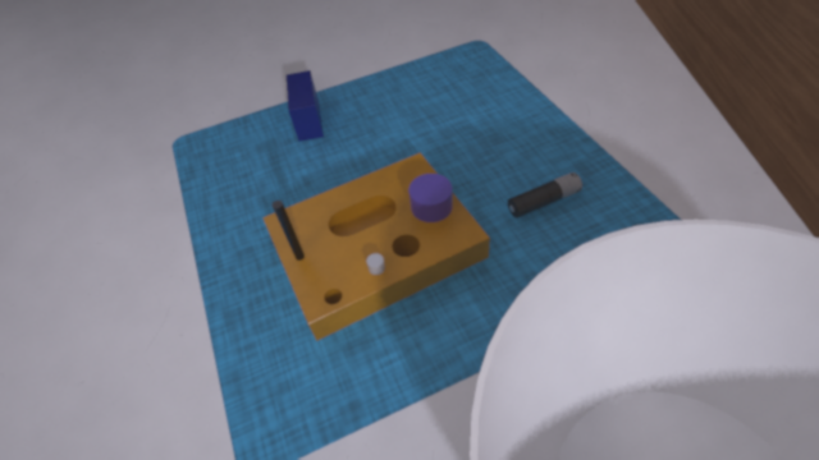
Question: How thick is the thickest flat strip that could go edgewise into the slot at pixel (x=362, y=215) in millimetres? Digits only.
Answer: 30

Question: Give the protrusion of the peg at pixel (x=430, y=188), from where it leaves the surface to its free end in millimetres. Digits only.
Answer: 21

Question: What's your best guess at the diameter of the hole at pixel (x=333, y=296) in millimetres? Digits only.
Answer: 14

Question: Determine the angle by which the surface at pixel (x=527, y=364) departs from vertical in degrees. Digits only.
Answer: 20

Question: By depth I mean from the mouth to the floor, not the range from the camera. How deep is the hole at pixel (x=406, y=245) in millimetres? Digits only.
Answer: 25

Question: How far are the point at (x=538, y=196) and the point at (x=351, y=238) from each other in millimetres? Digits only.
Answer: 162

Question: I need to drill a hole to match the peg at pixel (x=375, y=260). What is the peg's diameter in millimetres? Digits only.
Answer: 13

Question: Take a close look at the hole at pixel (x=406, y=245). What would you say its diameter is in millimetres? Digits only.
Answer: 22

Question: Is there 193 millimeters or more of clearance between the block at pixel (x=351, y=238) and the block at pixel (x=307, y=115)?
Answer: nope

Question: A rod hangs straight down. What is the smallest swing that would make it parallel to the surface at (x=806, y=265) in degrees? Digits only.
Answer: 4

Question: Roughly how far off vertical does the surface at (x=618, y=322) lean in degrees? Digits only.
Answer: 27

